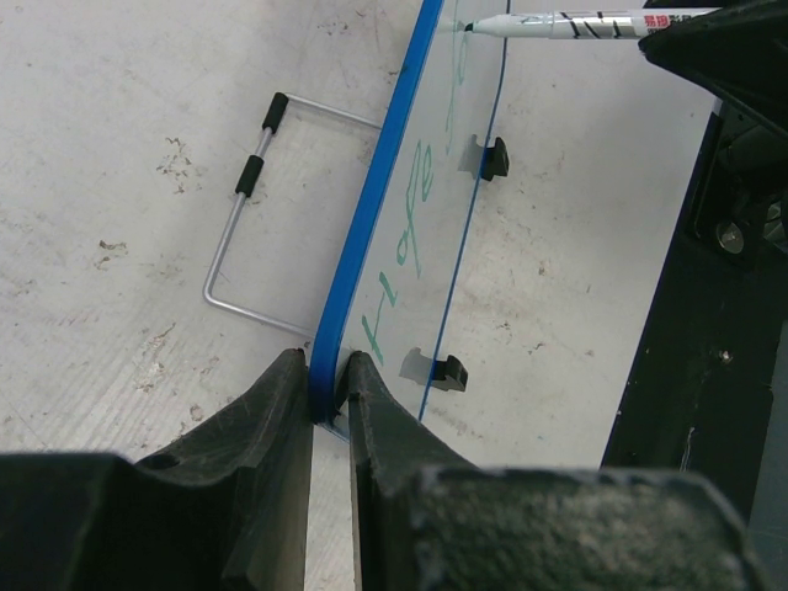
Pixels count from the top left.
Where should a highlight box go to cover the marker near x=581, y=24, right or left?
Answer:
right
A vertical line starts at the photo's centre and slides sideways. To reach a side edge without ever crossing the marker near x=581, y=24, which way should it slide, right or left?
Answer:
left
